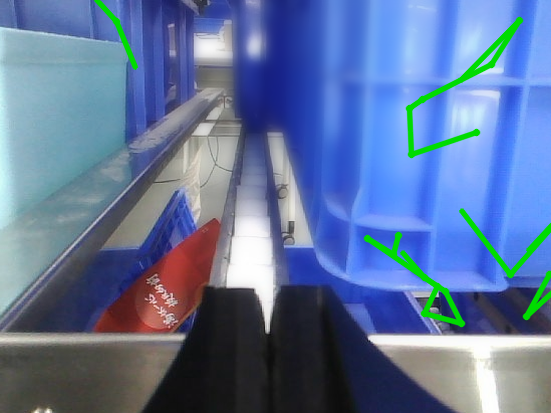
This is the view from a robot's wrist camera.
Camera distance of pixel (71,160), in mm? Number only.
344
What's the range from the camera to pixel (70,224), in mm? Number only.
255
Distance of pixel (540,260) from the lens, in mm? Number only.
236
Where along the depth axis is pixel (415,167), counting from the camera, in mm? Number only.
218
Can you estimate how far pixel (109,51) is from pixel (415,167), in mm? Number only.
297
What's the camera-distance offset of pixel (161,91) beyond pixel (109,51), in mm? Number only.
168
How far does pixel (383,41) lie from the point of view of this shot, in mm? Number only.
202
